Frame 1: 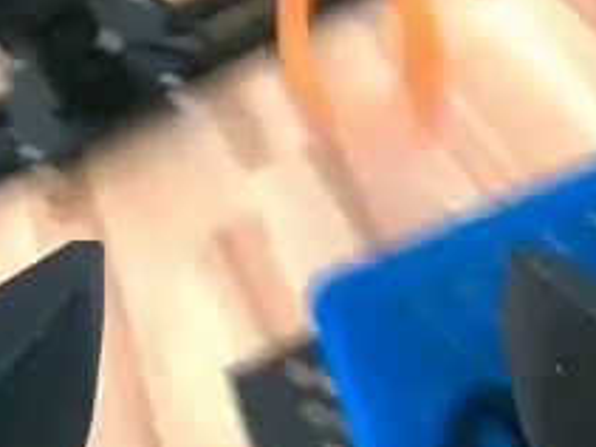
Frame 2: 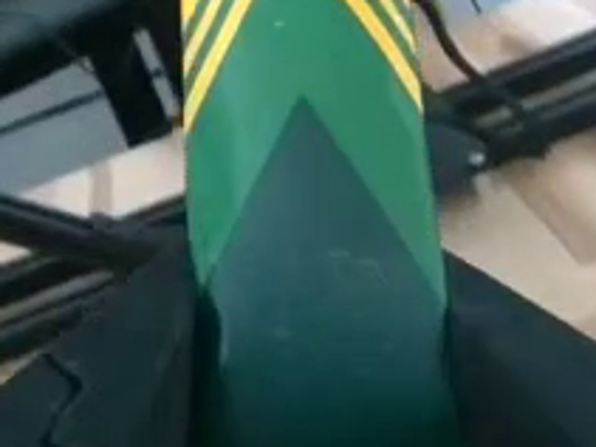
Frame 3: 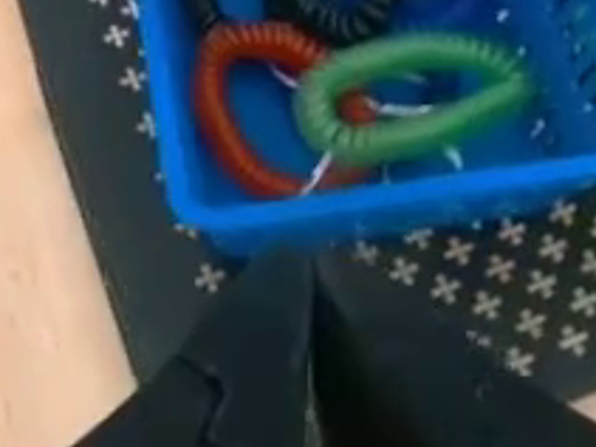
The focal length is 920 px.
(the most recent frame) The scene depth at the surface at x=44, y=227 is 15.1 inches.
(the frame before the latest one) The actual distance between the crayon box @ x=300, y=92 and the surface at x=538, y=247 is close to 16.9 inches.
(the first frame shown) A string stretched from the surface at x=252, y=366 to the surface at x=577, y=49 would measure 12.6 inches.
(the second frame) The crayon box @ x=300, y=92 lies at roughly 3.8 inches from the camera.
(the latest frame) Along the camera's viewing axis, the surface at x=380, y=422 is 3.0 inches out.
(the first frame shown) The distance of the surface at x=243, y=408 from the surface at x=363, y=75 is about 12.5 inches.
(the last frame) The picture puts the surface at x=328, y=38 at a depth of 9.6 inches.
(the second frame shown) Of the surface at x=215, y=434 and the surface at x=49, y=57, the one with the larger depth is the surface at x=49, y=57.
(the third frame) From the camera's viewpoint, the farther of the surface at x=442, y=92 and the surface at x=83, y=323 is the surface at x=83, y=323.
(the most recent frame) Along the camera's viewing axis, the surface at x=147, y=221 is 9.5 inches out.
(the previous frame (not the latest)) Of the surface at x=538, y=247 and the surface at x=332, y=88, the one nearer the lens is the surface at x=332, y=88.
